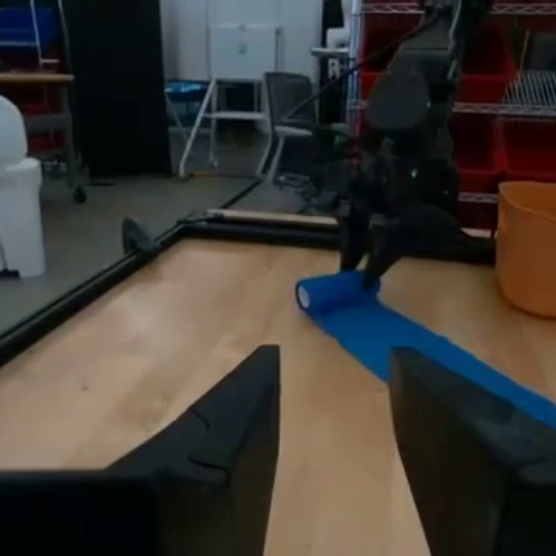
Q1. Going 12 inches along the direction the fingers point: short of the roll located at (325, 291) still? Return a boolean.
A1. True

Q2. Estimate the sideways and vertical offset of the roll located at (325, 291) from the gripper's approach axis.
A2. 1.0 inches right, 5.6 inches down

